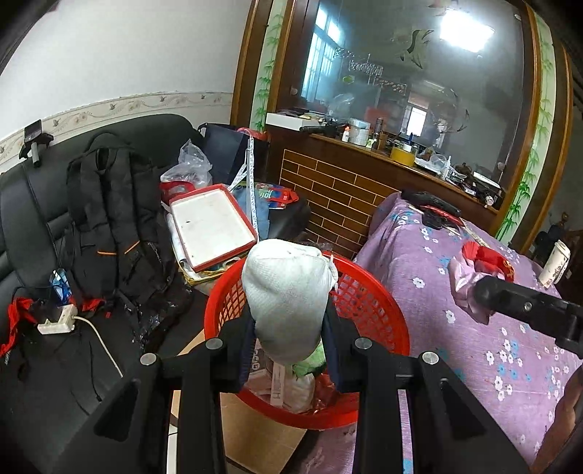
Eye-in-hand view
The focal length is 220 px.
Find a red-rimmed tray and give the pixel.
(215, 226)

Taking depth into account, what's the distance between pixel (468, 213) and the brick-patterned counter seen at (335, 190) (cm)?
62.3 centimeters.

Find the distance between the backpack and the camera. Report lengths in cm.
47.1 centimeters.

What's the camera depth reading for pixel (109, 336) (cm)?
42.8 centimeters.

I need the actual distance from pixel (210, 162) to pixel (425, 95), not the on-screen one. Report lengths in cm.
103.1 centimeters.

